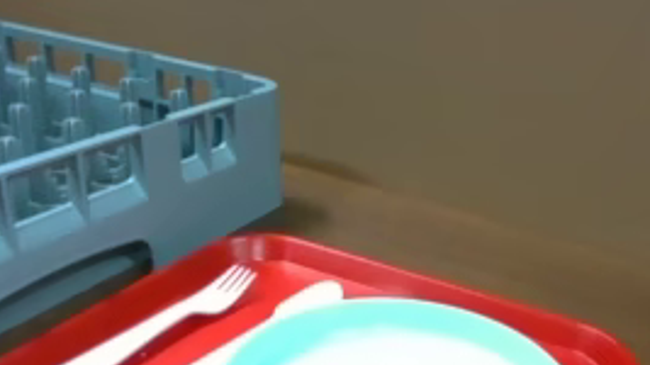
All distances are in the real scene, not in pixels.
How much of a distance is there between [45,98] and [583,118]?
49.1 cm

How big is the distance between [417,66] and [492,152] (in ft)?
0.312

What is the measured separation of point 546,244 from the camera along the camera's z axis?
2.026 ft

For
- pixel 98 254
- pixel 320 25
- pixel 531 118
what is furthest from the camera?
pixel 320 25

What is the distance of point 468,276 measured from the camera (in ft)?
1.848

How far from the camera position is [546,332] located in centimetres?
47.6

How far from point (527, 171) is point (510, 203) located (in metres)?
0.033

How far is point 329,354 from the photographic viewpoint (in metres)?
0.447

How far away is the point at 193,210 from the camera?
1.872 ft

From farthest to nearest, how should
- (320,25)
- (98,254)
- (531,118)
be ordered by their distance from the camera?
(320,25), (531,118), (98,254)

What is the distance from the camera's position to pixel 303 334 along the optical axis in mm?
453

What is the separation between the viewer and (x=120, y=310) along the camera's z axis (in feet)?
1.580

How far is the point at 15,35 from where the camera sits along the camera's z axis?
0.781m

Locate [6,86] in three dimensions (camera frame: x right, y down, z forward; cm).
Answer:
(-29.6, -8.8, 78.7)

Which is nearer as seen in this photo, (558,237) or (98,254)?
(98,254)

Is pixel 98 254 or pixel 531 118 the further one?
pixel 531 118

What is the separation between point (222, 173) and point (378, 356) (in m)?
0.206

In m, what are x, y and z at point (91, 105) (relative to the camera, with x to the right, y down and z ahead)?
(-0.208, -0.068, 0.748)

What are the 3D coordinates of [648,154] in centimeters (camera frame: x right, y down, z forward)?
(24.4, -2.2, 57.4)

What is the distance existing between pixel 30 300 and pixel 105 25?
455 mm

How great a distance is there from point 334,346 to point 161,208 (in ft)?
0.536

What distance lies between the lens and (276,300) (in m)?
0.510
